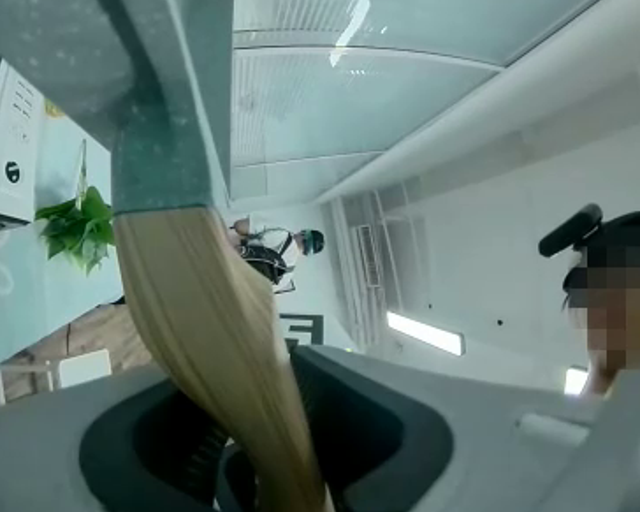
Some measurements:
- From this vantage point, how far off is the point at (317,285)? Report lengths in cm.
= 426.0
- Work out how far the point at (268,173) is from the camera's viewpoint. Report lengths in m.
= 2.010
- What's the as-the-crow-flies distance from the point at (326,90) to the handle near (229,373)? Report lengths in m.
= 1.118
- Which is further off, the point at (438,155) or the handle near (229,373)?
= point at (438,155)
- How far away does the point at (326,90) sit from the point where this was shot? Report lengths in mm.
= 950
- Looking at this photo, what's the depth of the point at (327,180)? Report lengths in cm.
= 274.9
